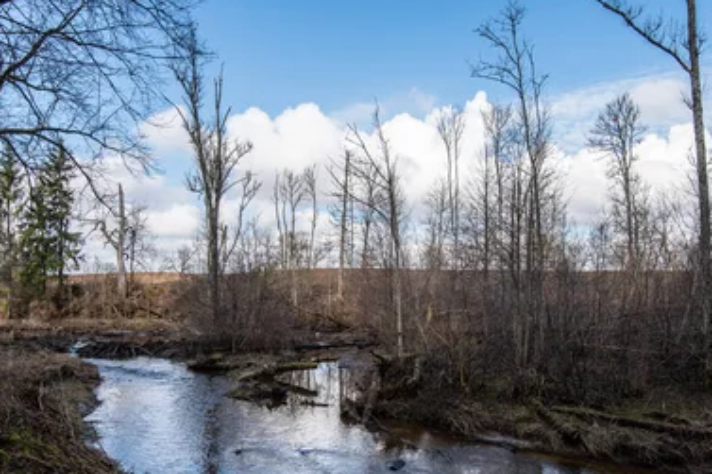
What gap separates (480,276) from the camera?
880 inches

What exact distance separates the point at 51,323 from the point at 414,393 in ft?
101

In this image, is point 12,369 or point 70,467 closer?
point 70,467

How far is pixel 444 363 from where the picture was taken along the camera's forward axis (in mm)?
17487

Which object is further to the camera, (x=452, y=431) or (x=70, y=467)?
(x=452, y=431)

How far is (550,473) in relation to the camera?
11682 millimetres

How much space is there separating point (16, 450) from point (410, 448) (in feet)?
30.1

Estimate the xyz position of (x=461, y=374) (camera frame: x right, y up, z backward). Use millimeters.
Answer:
(2911, -3799, -17033)

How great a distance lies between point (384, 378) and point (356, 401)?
132 cm

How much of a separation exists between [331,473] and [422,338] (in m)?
7.59

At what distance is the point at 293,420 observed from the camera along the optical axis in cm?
1621

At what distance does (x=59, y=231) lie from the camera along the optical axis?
1825 inches

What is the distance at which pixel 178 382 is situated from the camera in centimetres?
2191

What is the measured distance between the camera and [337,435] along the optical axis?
14569 millimetres

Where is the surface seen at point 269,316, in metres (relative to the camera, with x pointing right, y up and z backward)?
(-3.91, -3.62, -28.51)

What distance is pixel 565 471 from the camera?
11840mm

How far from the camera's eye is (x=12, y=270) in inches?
1730

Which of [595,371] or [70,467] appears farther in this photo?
[595,371]

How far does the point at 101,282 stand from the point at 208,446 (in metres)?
38.3

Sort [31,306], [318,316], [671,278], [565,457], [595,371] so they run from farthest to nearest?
[31,306], [318,316], [671,278], [595,371], [565,457]

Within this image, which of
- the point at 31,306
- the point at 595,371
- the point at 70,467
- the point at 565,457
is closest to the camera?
the point at 70,467

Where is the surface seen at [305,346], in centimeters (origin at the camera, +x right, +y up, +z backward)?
(-242, -526, -2995)

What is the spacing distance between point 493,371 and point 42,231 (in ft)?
127
